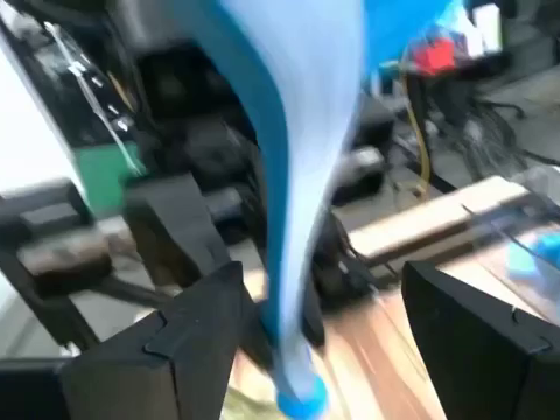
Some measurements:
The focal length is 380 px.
What's the distance to the spot at pixel (441,175) from the camera position? (in meters)
Answer:
2.58
Along the viewing direction, how far away is the spot at pixel (497,191)? (in meters)
Answer:
0.71
How much distance separates the camera from the spot at pixel (200,335)? (in meters)
Answer:
0.07
Compute the depth of the spot at pixel (555,137) in camera coordinates. (in meters)
Answer:
2.58
